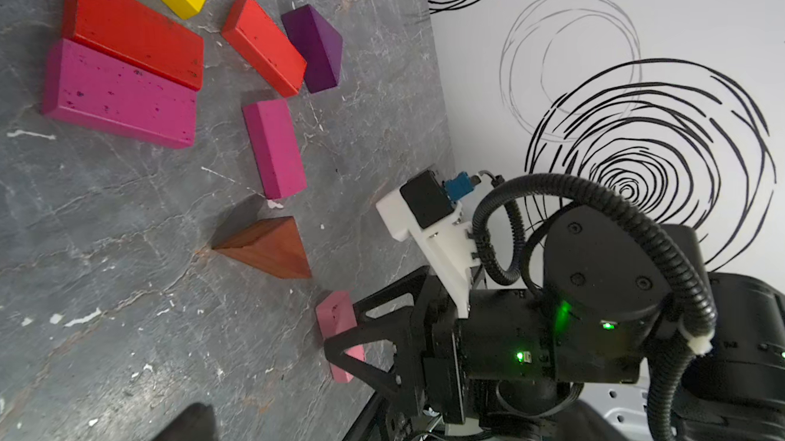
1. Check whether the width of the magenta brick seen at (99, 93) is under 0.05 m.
yes
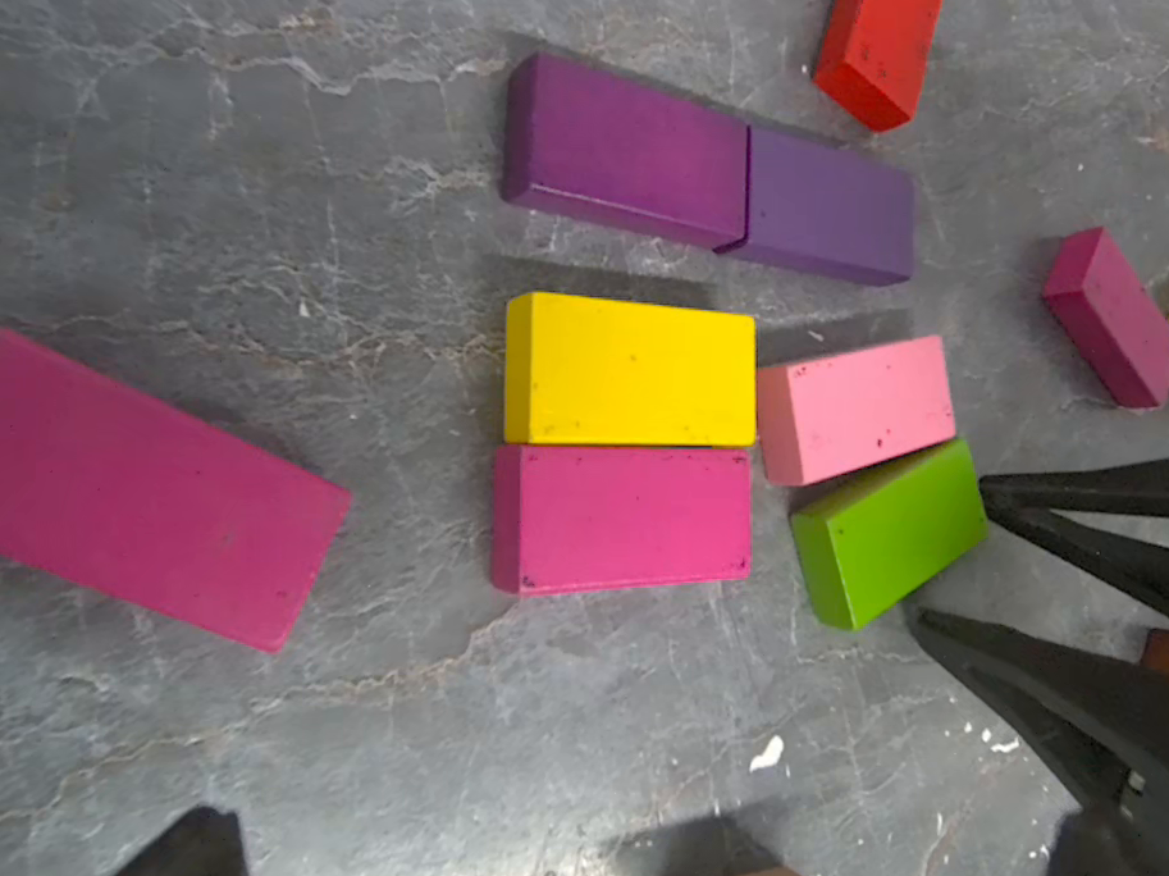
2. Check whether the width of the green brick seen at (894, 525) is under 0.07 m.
yes
